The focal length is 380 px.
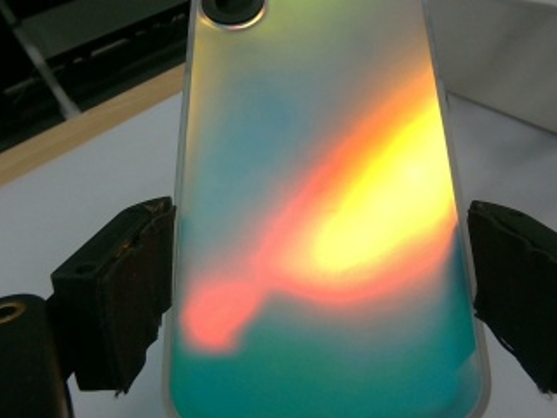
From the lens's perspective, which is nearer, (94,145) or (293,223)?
(293,223)

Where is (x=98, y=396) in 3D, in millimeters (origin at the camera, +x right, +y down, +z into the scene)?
(-101, 105, 211)

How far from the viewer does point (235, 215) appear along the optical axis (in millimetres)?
86

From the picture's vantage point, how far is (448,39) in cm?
31.3

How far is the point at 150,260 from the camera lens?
0.076 meters

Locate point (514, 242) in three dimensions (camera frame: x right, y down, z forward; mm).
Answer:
(44, 6, 70)

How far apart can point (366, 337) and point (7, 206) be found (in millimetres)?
356

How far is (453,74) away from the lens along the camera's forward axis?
0.329 metres

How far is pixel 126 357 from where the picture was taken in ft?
0.223

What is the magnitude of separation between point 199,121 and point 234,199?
0.074 feet

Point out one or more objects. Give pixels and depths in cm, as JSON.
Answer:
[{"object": "case", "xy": [324, 218], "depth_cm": 8.5}]

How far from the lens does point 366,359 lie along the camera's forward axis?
0.255 ft

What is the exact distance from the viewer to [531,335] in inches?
2.62

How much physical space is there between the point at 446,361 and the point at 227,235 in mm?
54

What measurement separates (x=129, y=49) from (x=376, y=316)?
2.211 meters

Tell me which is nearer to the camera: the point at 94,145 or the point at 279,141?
the point at 279,141

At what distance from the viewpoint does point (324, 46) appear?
98mm

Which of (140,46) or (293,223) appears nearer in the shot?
(293,223)
